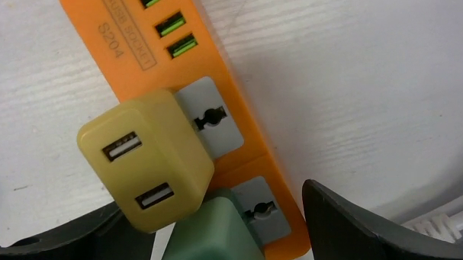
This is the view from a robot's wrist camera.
Would shifting the gripper slightly leftward, as seen by the camera, bring it nearer to the orange socket strip?
Yes
Turn the image upside down: which of the yellow plug or the orange socket strip would now appear higher?
The yellow plug
If a perception system reported the orange socket strip's side relative to the gripper in the camera view without error, which side would it report, right or left?
Left
If you covered the half of the photo that doesn't show the yellow plug, which half would stay visible, left or right?
Left
For someone facing the lens head-on, which arm, left or right, could reach the yellow plug without crossing their body?
Right
